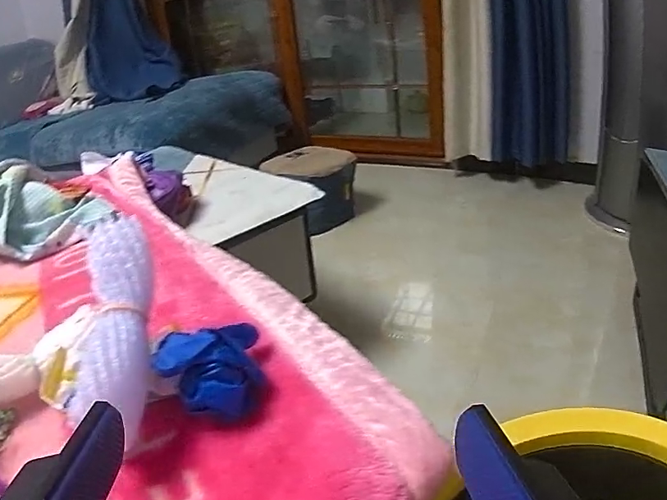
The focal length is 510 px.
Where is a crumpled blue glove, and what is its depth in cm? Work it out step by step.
Position in the image: (211, 370)
Opposite edges: (203, 328), (215, 423)
Size in the image = sqrt((215 - 203)^2 + (423 - 328)^2) = 96 px
Actual size: about 5.6 cm
Distance = focal length * actual size / size in the image = 510 * 5.6 / 96 = 29.8 cm
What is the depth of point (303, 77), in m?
2.560
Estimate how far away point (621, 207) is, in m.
1.530
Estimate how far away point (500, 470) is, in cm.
9.3
